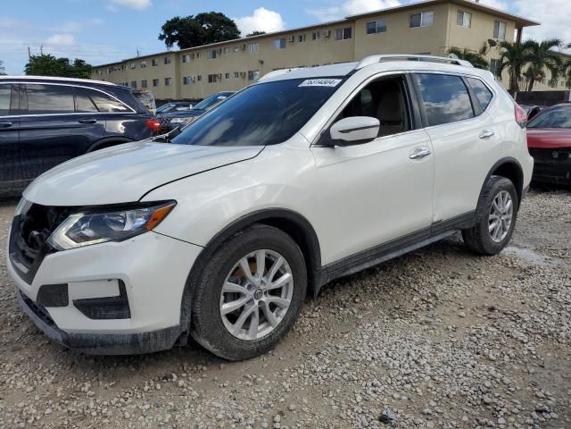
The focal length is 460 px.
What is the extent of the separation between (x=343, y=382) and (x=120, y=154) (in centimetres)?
199

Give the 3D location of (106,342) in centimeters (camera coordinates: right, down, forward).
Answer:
(-89, 64, 230)

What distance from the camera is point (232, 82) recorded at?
151 ft

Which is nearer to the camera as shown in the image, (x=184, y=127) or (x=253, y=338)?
(x=253, y=338)

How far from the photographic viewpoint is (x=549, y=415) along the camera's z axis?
2281 mm

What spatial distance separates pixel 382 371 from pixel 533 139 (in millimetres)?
6674

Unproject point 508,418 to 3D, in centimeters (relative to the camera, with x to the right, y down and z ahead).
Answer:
(109, 99, 226)

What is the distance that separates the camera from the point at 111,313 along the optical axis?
2271mm

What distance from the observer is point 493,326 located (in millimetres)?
3156

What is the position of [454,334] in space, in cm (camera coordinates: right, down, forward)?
(111, 79, 306)

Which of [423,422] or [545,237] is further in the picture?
[545,237]

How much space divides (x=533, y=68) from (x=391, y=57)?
1362 inches

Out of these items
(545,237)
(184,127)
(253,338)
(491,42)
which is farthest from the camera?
(491,42)

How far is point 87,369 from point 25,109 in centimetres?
516

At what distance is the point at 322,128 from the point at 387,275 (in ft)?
5.33

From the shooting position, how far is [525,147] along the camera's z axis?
4.67 metres

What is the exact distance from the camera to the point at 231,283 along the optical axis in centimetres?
254

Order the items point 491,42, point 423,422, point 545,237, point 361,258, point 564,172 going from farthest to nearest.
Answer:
point 491,42
point 564,172
point 545,237
point 361,258
point 423,422

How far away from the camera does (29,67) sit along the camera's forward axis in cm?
5475

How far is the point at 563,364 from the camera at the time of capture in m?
2.71

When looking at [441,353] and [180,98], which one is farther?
[180,98]

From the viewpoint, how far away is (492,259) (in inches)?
176

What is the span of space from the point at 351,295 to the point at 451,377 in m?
1.16
